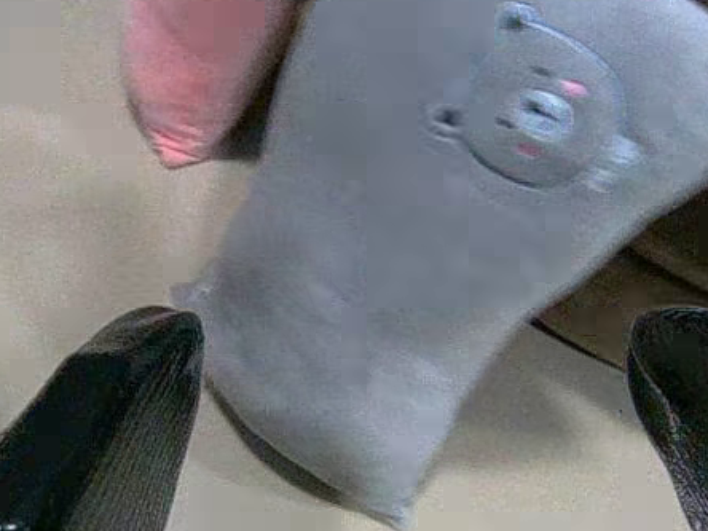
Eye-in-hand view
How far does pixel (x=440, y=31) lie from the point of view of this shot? It's 12.3 in away.
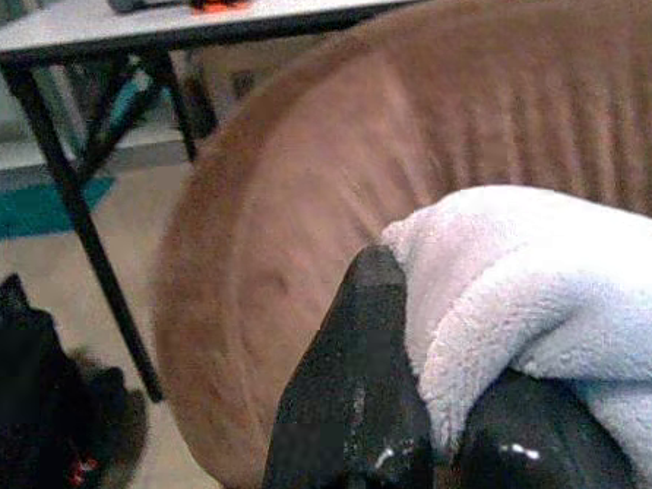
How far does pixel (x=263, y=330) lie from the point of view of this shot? It's 20.4 in away.
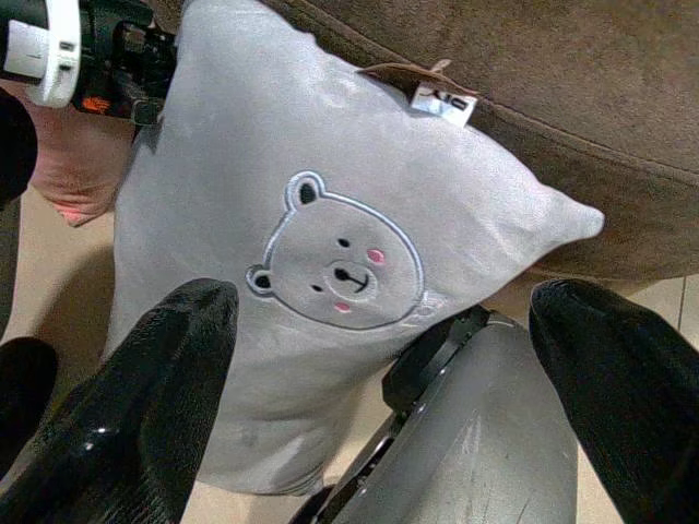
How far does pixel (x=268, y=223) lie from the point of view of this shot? It's 8.1 in away.
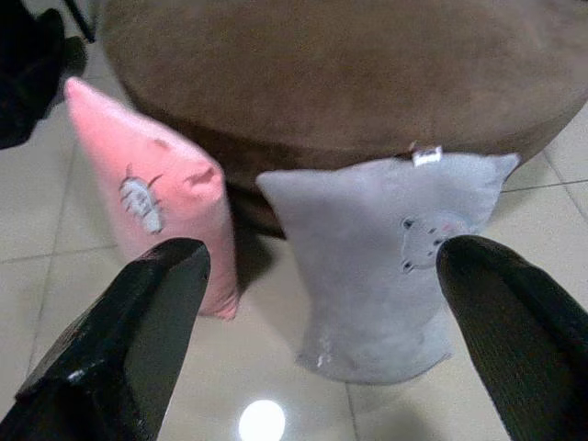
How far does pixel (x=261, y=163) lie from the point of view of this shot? It's 20.5 in away.
